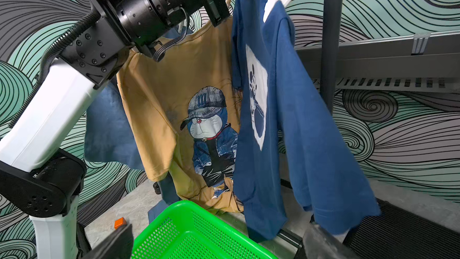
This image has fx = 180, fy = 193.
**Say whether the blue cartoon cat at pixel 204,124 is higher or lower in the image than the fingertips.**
higher

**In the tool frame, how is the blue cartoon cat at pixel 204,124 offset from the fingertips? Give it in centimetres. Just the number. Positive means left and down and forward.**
(3.6, 12.7, 42.0)

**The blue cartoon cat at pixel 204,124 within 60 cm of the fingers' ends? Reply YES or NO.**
YES

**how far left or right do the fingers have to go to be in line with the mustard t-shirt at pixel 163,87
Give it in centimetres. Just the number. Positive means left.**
12.4

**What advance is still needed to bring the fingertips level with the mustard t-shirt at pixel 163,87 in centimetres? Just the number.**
34.7

